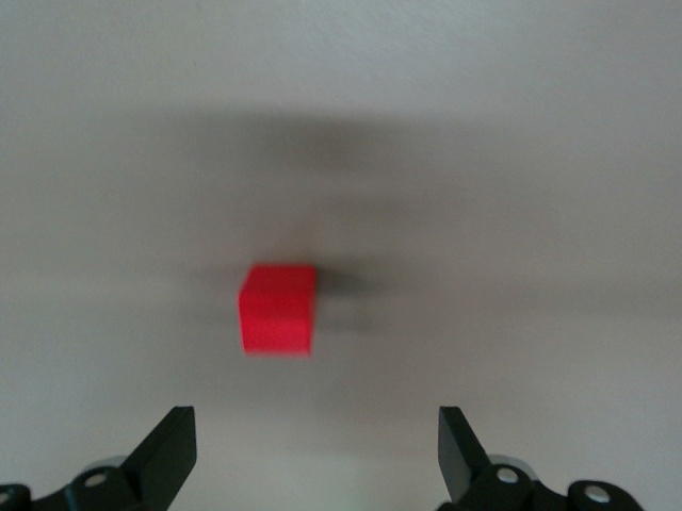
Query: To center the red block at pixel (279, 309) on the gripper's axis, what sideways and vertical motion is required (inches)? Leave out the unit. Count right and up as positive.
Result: (-1.3, 0.8)
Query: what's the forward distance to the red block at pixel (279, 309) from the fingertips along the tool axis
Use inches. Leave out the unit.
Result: 4.5
